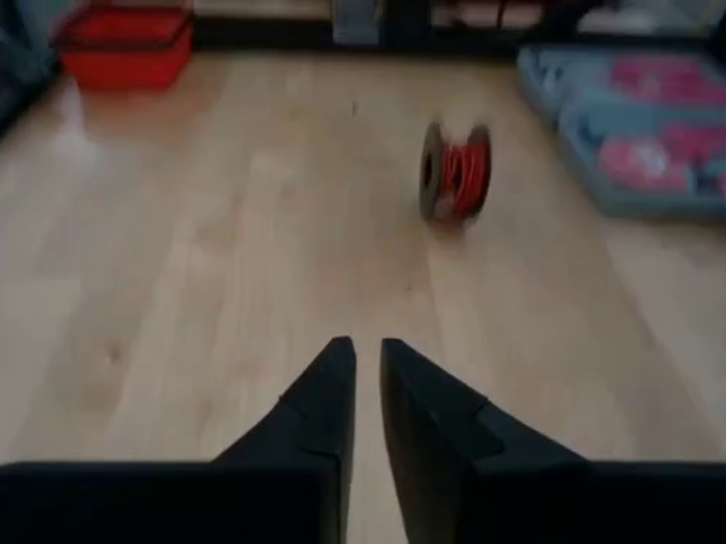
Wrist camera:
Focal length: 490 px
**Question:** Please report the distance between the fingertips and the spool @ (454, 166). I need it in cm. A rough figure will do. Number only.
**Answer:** 25

